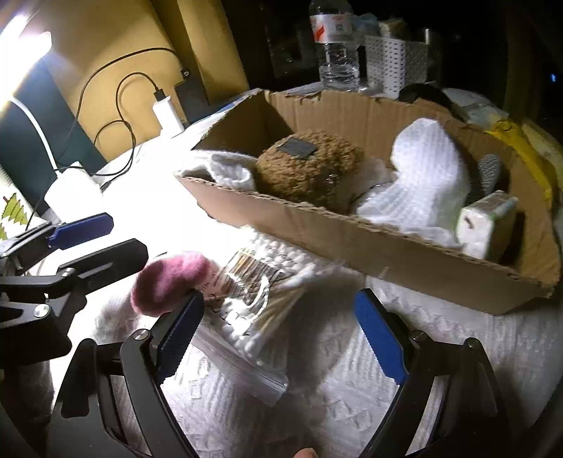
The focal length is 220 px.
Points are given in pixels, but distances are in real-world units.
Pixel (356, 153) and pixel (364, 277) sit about 8.1 centimetres from each other.
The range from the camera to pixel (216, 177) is 10.4 centimetres.
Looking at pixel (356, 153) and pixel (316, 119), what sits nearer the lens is pixel (356, 153).
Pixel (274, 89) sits 36.8 centimetres from the camera.
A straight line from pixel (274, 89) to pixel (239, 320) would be 42.0 centimetres long.
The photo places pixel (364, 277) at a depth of 13.6 centimetres.
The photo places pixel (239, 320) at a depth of 10.3 centimetres.
